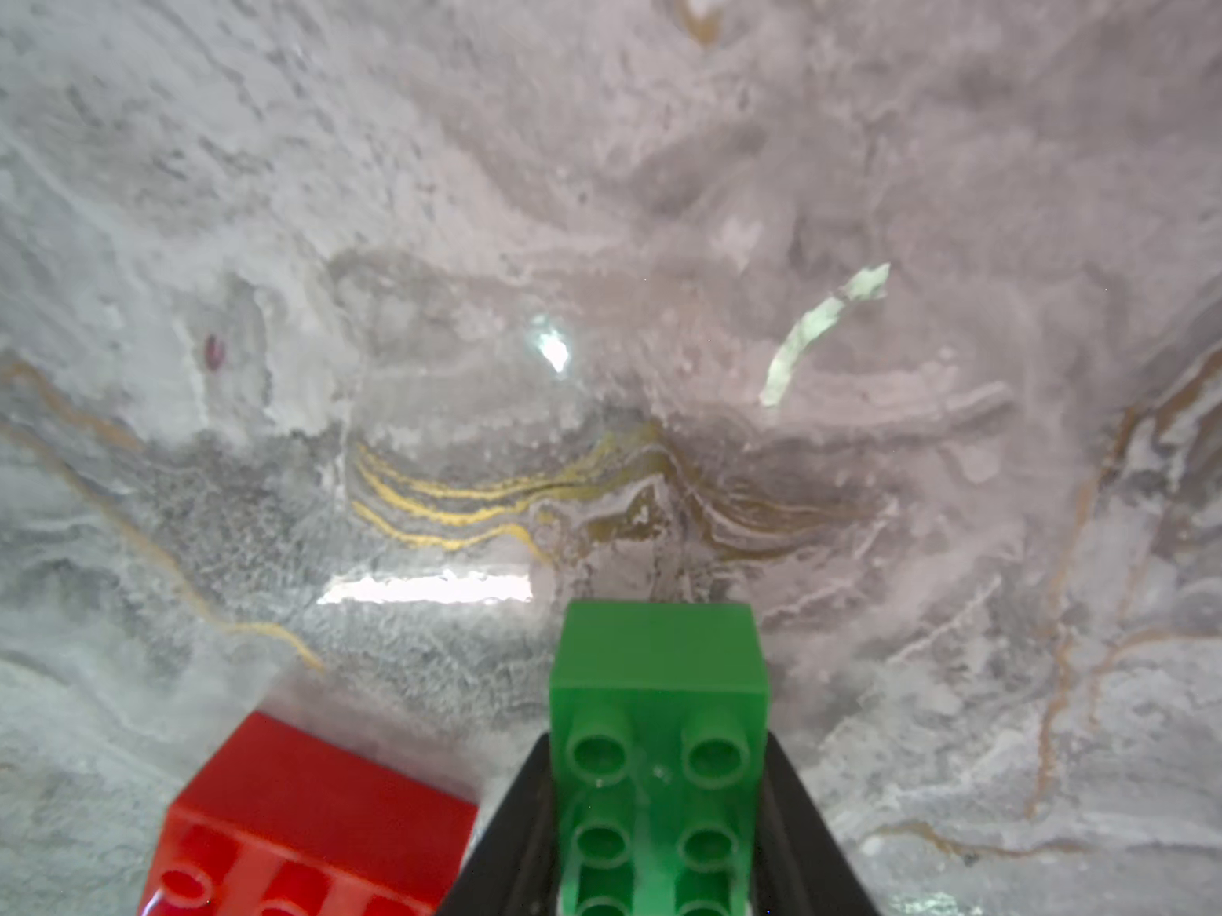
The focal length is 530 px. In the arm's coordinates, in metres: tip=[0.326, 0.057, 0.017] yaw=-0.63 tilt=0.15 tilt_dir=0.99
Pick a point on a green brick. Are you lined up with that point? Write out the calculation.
Green brick: pixel (658, 675)
Spot straight below the gripper: (653, 762)
Gap right in the picture ≈ 0.001 m
Gap up in the picture ≈ 0.028 m
Picture right, in the arm's axes = (cos(yaw), sin(yaw)) = (cos(-0.63), sin(-0.63)) = (0.808, -0.589)
Picture up, in the arm's axes = (-sin(yaw), cos(yaw)) = (0.589, 0.808)
Move = gap right · picture right + gap up · picture up = 0.001 · (0.808, -0.589) + 0.028 · (0.589, 0.808) = (0.017, 0.022) m
Goal = tip + move = (0.326, 0.057) + (0.017, 0.022) = (0.343, 0.079) m
Distance to move = √(0.017² + 0.022²) = 0.028 m
Lined up (within 0.02 m)? 0.028 ≥ 0.02, so no
